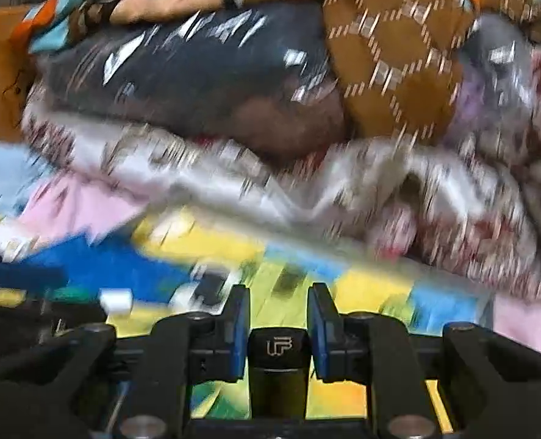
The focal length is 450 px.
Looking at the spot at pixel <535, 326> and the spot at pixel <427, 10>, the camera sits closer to the spot at pixel <535, 326>.
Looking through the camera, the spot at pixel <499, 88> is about 20in away.
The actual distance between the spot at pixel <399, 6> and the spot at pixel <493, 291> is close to 15in.
